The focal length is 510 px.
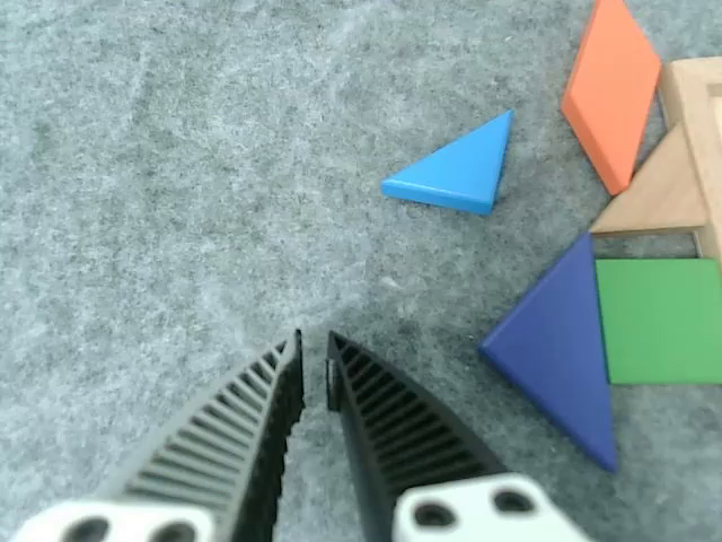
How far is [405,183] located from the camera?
0.15 metres

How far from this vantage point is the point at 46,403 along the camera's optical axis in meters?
0.15

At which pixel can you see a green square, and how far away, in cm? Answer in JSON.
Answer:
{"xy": [660, 320], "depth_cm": 14.6}

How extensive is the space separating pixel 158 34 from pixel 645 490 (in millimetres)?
208

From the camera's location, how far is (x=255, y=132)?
167 mm

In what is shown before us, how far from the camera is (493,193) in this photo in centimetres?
15.2

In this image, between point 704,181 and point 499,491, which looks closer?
point 499,491

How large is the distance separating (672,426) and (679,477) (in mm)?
15

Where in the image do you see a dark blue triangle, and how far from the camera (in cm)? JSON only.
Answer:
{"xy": [561, 344], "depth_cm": 14.3}

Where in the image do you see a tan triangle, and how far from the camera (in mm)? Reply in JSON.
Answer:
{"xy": [660, 198], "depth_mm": 150}

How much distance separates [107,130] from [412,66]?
0.10m

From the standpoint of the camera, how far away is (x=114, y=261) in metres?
0.16

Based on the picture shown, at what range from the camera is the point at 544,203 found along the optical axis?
163 millimetres

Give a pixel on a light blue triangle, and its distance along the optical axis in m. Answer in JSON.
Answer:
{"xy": [452, 174], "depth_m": 0.154}

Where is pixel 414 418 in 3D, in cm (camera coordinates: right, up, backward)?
(1.2, -2.9, -9.5)

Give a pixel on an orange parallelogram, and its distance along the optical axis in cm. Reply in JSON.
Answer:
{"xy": [613, 85], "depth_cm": 16.1}

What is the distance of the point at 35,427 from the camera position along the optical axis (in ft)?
0.50

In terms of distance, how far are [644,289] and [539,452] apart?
5.6cm

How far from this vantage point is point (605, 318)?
0.15m

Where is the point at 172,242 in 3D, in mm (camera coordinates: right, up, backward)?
(-56, 7, -162)

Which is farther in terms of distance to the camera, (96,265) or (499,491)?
(96,265)
